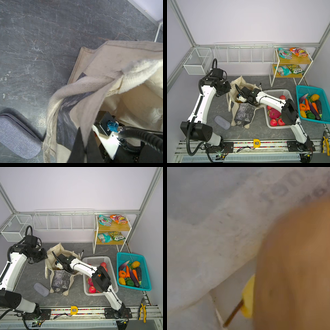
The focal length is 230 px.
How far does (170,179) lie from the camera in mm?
91

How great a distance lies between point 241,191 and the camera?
0.10 meters

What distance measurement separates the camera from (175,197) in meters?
0.10

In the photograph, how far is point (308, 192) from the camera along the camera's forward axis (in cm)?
11.1

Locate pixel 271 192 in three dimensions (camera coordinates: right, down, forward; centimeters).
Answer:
(1.1, -2.5, 10.9)

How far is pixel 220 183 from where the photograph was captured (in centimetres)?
9.8

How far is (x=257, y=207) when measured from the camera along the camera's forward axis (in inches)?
4.58

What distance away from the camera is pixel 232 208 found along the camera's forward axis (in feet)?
0.37

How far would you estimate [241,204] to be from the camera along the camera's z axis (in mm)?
113

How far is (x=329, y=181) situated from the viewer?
10.7 cm
